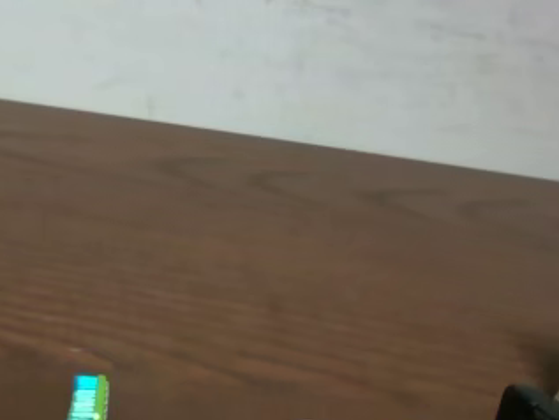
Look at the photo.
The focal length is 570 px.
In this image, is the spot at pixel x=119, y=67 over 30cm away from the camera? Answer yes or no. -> Yes
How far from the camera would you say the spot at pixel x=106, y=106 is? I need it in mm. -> 575mm
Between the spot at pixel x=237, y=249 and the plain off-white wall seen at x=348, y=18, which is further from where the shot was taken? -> The plain off-white wall seen at x=348, y=18
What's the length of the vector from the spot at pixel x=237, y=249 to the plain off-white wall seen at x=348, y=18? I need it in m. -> 0.259m
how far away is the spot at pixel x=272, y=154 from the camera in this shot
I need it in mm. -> 579mm
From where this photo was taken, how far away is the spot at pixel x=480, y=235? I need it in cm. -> 52.5cm
